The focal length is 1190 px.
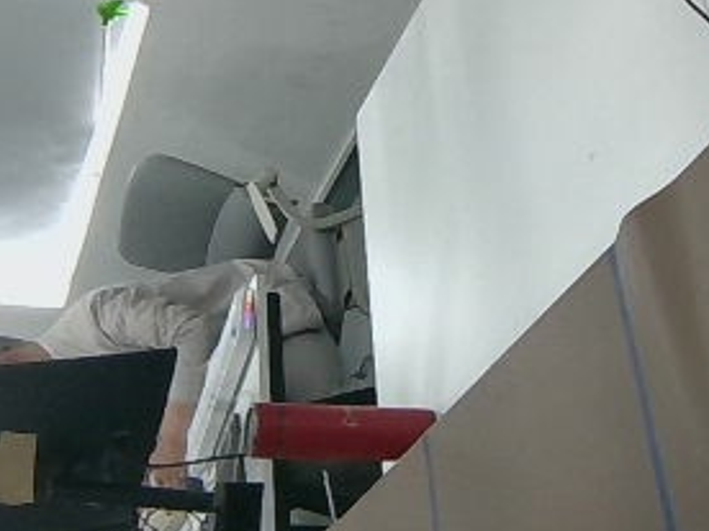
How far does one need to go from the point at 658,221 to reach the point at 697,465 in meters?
0.176

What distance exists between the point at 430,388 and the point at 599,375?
606mm

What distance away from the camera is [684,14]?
1.027 meters

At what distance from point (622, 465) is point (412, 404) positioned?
0.700 meters

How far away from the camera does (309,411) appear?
1.450 meters

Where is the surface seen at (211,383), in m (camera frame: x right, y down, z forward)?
(-0.283, 0.236, 2.530)

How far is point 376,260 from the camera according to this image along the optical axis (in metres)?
1.755

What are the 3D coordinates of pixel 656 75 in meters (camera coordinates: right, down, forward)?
(0.277, -0.174, 1.062)

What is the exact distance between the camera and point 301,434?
1.435 m

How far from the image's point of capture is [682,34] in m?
1.029

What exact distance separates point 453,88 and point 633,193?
1.616 feet

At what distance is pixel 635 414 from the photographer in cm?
86.7

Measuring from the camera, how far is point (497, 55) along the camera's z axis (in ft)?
4.623

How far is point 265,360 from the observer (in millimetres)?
2324

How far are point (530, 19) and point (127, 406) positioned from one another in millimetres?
1274

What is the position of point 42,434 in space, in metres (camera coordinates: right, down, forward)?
(-0.552, 0.298, 2.292)

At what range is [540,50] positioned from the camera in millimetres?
1303
